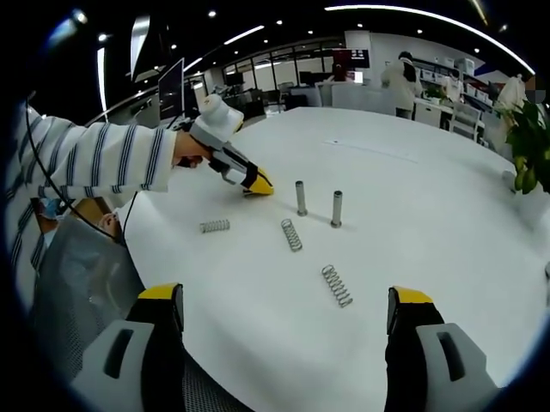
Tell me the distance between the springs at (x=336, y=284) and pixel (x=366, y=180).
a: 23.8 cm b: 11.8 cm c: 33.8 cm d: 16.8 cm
a
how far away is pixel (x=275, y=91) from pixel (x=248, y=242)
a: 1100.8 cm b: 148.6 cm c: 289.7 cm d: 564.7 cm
d
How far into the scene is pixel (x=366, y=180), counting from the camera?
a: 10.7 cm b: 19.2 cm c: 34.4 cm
c
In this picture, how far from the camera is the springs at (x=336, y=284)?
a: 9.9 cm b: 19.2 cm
b
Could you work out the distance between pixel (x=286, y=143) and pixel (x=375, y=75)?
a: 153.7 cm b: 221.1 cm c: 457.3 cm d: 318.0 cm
d
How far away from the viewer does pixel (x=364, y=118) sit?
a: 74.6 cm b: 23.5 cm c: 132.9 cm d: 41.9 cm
a
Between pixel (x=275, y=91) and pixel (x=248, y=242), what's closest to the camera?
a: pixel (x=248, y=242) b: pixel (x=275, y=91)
a
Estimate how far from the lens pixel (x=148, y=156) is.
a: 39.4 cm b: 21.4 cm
b
